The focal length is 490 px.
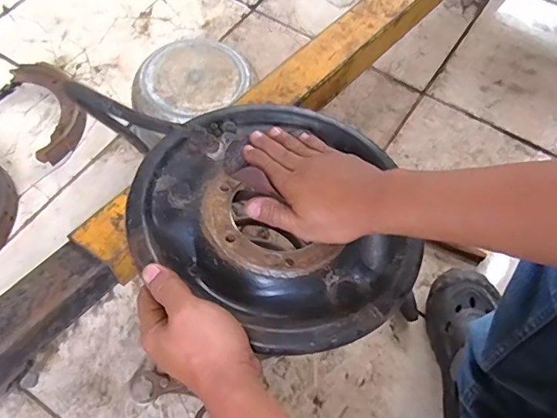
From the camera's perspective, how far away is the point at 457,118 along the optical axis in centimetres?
91.7

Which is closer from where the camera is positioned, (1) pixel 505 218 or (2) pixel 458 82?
(1) pixel 505 218

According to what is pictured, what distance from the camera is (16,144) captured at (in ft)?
2.775

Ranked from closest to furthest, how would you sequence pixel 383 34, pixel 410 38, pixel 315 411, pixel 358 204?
pixel 358 204 → pixel 315 411 → pixel 383 34 → pixel 410 38

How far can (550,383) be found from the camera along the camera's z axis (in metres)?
0.503

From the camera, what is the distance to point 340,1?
106.3cm

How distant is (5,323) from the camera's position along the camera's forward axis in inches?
21.28

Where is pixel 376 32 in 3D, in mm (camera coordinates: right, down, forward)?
(159, -286, 787)

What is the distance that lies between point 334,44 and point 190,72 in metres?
0.234

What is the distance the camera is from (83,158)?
838mm

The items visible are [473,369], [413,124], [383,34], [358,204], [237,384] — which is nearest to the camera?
[237,384]

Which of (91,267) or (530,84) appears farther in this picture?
(530,84)

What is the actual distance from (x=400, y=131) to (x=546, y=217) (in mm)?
606

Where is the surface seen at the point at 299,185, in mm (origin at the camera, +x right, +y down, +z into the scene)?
(19, -21, 428)

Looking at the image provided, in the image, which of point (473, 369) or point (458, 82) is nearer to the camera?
point (473, 369)

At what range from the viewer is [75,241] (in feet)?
1.947

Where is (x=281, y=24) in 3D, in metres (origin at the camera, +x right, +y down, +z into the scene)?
(0.007, -0.386, 1.018)

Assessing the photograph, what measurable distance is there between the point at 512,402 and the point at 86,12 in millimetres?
1015

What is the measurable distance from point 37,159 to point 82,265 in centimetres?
32.8

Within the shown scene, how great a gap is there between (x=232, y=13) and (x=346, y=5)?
25.2 cm

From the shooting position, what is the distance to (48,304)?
0.554m

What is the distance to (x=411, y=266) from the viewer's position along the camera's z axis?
0.431 m

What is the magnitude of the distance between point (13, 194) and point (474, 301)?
72.4 centimetres
